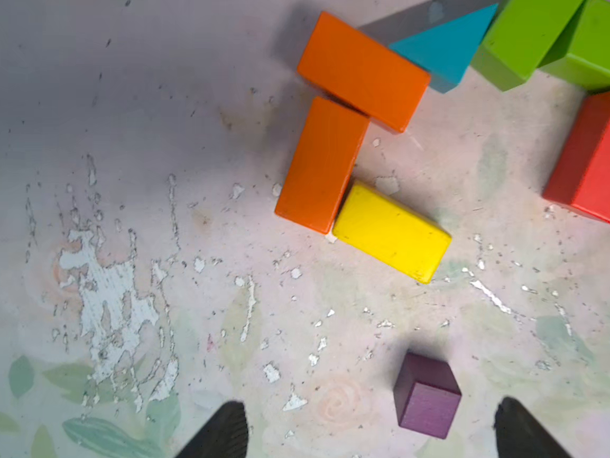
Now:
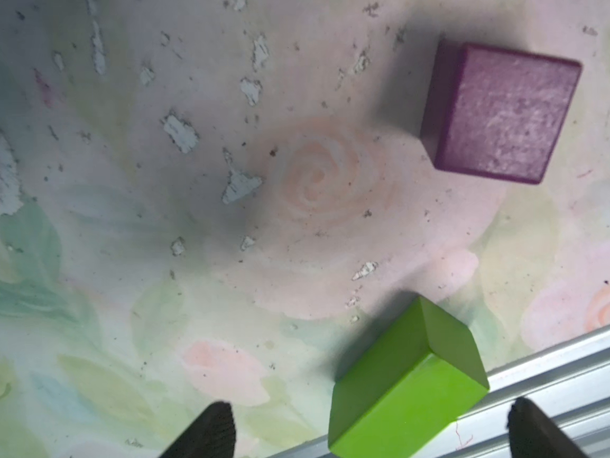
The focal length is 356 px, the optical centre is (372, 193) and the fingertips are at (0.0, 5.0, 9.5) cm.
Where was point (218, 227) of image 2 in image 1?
[275, 423]
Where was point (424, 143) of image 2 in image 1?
[395, 399]
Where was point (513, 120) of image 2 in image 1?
[434, 411]
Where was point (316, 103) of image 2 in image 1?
[344, 369]
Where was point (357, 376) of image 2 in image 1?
out of view
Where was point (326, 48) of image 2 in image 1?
[354, 347]
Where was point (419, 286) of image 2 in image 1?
out of view
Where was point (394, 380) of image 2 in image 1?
out of view
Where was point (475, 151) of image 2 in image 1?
[416, 420]
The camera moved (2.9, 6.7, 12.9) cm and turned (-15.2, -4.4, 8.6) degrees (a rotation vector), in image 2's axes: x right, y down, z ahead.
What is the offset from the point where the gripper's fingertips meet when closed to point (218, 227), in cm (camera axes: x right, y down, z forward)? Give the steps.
In image 1: (275, 423)
Lens distortion: small
Without the rotation = (275, 423) rotated by (15.2, 4.4, -8.6) degrees = (338, 313)
Parallax in x = 338 - 218 = 120 px
Pixels from centre = 338 - 372 = -34 px
Depth = (focal length * move right - pixels from centre * move ahead) / parallax = (356 * 2.9 - (-34) * 12.9) / 120 = (1032.4 - (-438.6)) / 120 = 1471 / 120 = 12.3 cm
Right of the camera = (x - centre x) * depth / focal length = (218 - 372) * 12.3 / 356 = -5.3 cm
Down from the camera = (y - centre y) * depth / focal length = (227 - 193) * 12.3 / 356 = 1.2 cm
Offset = (right, down, depth) - fingertips = (-5.3, 1.2, 12.3) - (0.0, 5.0, 9.5) = (-5.3, -3.8, 2.8) cm
Would closing now pinch that exact spot? no
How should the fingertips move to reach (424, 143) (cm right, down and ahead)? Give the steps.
In image 1: (395, 399)
Lens distortion: small, but non-square pixels can throw off triangulation
Depth: about 10.8 cm
Right of the camera = (x - centre x) * depth / focal length = (424 - 372) * 10.8 / 356 = 1.6 cm
Down from the camera = (y - centre y) * depth / focal length = (143 - 193) * 10.8 / 356 = -1.5 cm
Offset = (right, down, depth) - fingertips = (1.6, -1.5, 10.8) - (0.0, 5.0, 9.5) = (1.6, -6.5, 1.3) cm
Would closing now pinch that exact spot? no
